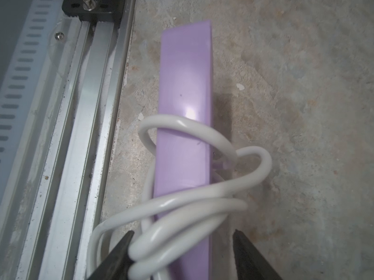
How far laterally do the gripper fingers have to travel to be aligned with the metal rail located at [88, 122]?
left by 10.3 centimeters

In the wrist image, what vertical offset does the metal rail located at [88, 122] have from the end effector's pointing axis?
up by 3.7 centimeters

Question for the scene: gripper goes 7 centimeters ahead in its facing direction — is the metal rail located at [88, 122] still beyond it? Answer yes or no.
yes

